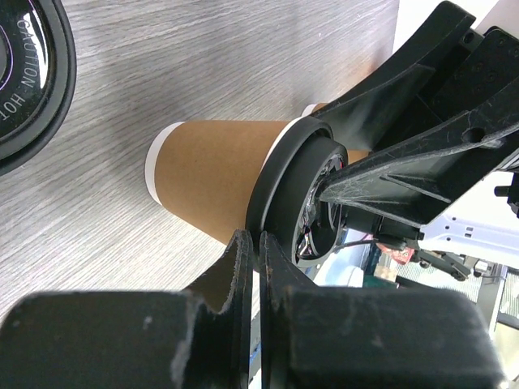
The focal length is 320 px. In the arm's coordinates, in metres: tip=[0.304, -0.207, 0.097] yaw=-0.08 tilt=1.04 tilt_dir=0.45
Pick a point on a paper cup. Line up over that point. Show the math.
Paper cup: at (204, 165)
Spot straight below the gripper: (219, 223)
Gap right in the image ~ 0.015 m, after correcting for the viewing angle (in raw pixels, the point is left of the landing spot)
Gap up in the image ~ 0.022 m
Image right, in the arm's axes = (cos(yaw), sin(yaw)) = (cos(-0.08), sin(-0.08)) = (0.997, -0.080)
Image up, in the arm's axes = (-sin(yaw), cos(yaw)) = (0.080, 0.997)
Move = gap right * image right + gap up * image up = 0.015 * (0.997, -0.080) + 0.022 * (0.080, 0.997) = (0.017, 0.021) m
Goal = tip + move = (0.304, -0.207) + (0.017, 0.021) = (0.321, -0.186) m
Distance to move = sqrt(0.017**2 + 0.021**2) = 0.027 m
Lined up already (within 0.02 m)? 0.027 >= 0.02, so no
